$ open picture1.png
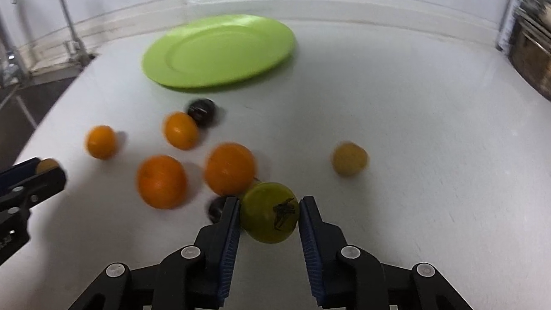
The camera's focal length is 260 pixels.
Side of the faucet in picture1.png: left.
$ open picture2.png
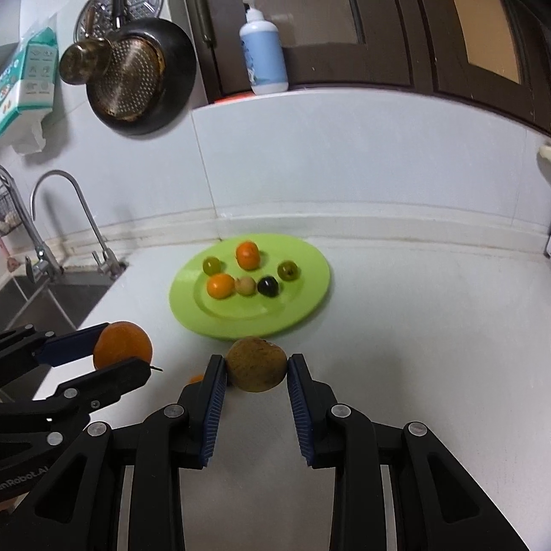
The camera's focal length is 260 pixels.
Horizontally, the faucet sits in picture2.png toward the left.
